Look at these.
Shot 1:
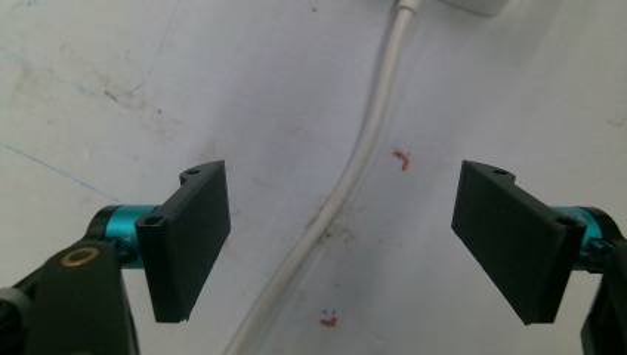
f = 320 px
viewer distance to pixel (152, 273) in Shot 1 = 7.3 centimetres
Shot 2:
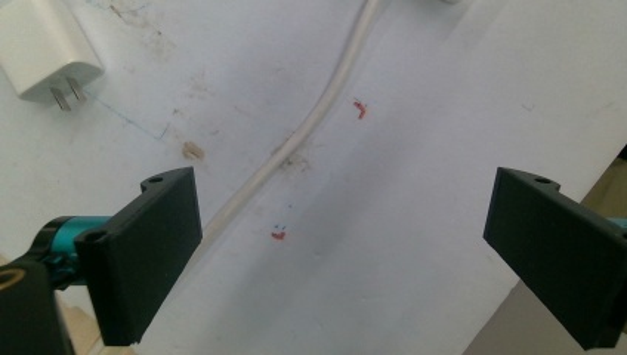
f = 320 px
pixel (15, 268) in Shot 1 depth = 20.5 centimetres
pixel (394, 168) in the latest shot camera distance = 20.4 centimetres
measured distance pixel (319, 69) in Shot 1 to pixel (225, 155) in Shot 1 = 7.1 centimetres
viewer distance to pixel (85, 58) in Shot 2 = 19.6 centimetres
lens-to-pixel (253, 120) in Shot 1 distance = 17.9 centimetres
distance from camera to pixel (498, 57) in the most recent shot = 19.6 centimetres
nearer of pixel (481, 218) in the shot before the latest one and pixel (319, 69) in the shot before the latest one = pixel (481, 218) in the shot before the latest one
